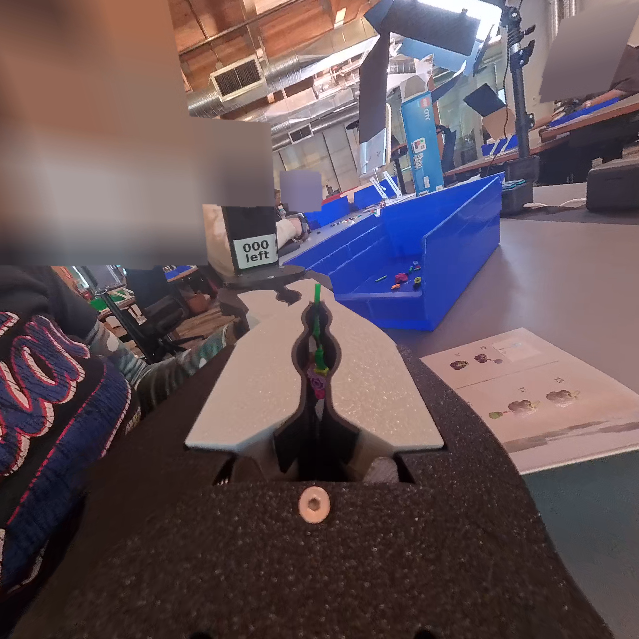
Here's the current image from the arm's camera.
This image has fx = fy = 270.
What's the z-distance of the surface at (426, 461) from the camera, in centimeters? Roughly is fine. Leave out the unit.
6
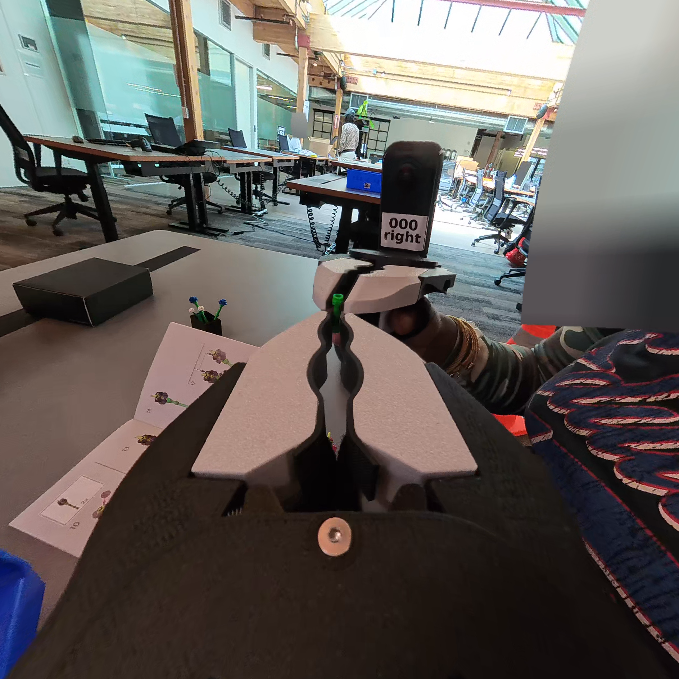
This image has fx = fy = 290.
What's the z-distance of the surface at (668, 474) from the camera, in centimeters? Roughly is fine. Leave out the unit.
16
